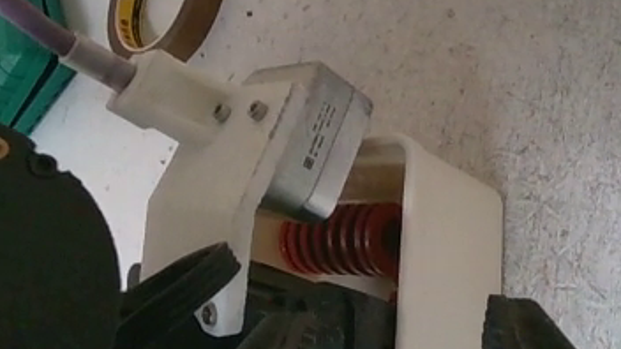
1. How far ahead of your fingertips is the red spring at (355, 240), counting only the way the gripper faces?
Roughly 4.3 inches ahead of the tips.
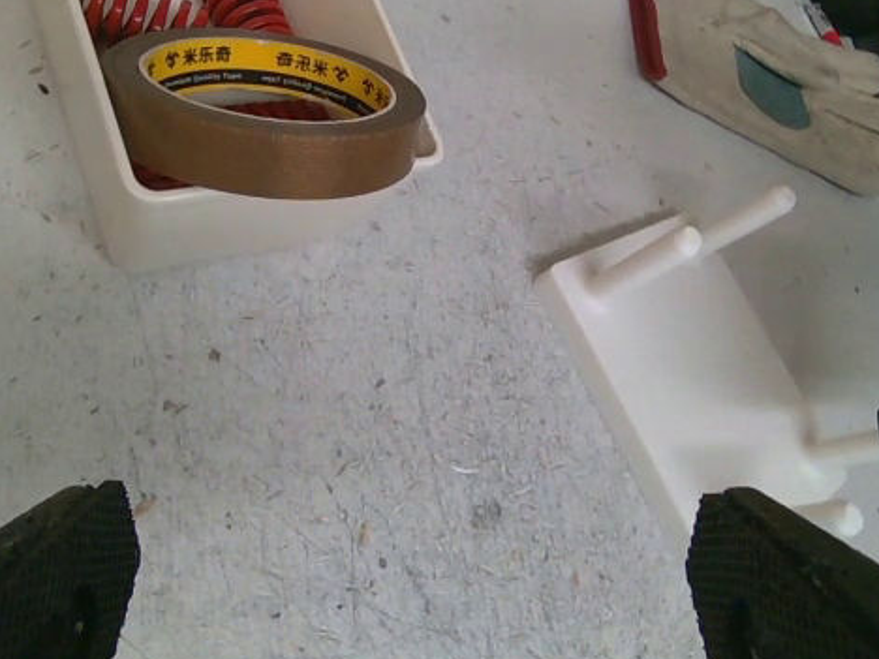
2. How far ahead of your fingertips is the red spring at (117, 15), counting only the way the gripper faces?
Roughly 8.1 inches ahead of the tips.
